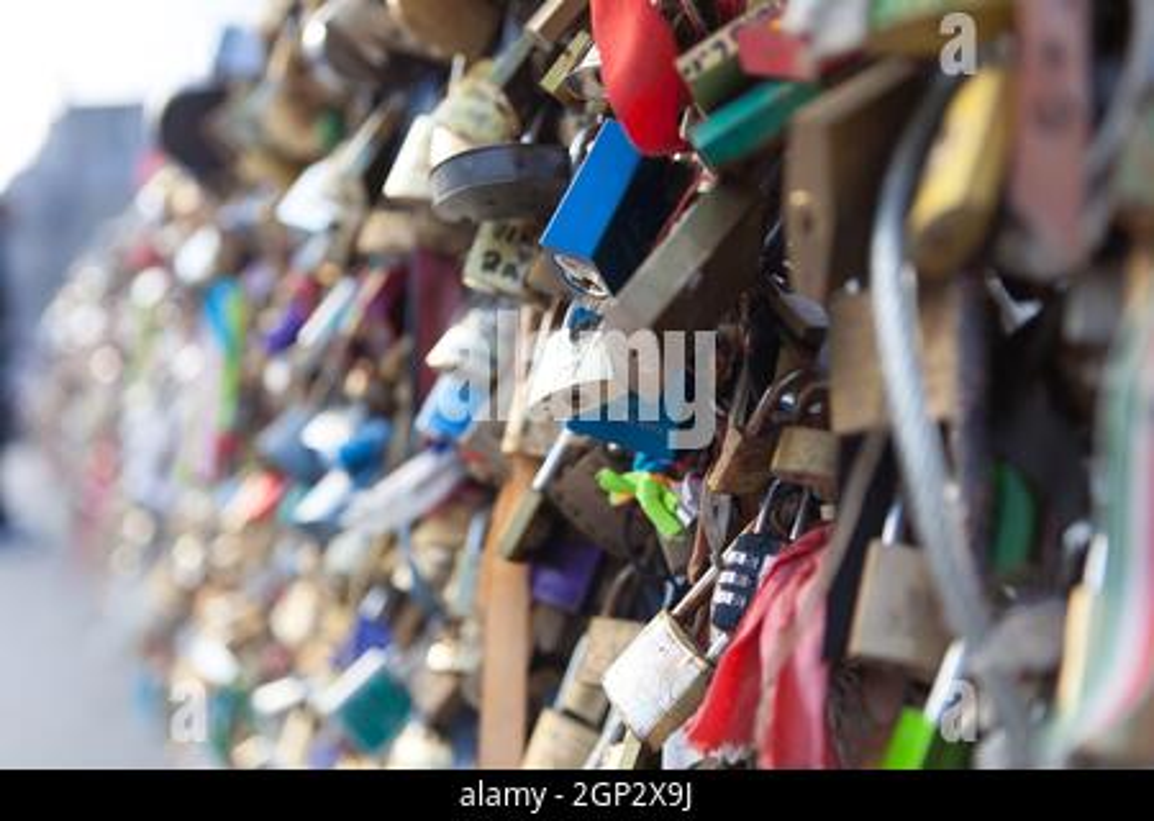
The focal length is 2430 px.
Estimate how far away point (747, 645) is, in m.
0.660
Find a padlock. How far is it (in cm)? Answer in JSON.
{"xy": [842, 173], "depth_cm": 59.3}
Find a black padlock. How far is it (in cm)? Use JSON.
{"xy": [501, 183], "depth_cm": 78.7}
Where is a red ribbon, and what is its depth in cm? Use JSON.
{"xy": [775, 673], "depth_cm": 63.7}
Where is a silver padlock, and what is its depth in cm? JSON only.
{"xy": [665, 670], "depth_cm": 72.1}
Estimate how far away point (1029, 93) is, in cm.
55.5
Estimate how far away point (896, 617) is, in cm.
61.0
